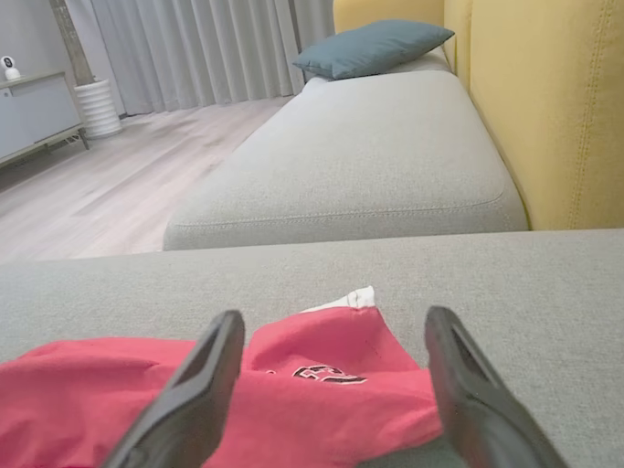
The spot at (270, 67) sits 376 cm from the camera.
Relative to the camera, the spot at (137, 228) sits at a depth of 166 cm.
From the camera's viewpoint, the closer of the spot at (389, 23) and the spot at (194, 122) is the spot at (389, 23).
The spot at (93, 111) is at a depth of 329 cm.
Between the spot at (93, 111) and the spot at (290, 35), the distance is 155 cm.
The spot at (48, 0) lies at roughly 322 cm from the camera.
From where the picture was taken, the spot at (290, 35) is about 363 cm away.
